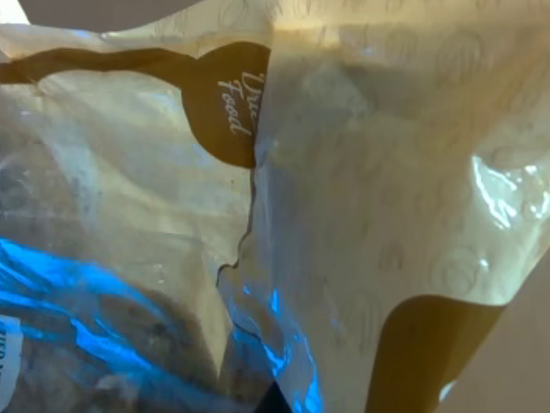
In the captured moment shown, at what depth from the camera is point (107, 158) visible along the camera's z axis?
0.13 m

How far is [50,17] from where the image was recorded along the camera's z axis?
0.687 ft

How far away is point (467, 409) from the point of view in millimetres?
249

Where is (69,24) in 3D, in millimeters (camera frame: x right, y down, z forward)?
(-78, -70, 210)

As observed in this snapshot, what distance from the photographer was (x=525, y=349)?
24.2 centimetres

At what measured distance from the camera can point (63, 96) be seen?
136 millimetres

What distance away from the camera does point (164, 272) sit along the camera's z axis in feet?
0.43

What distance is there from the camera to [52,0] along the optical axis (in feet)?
0.68

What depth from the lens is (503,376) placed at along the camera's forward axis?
245 millimetres

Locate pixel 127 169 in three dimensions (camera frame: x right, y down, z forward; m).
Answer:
(-0.036, -0.009, 0.133)

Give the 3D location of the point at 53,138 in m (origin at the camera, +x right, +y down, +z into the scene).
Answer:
(-0.054, -0.017, 0.136)

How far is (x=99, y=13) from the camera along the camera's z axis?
8.21 inches
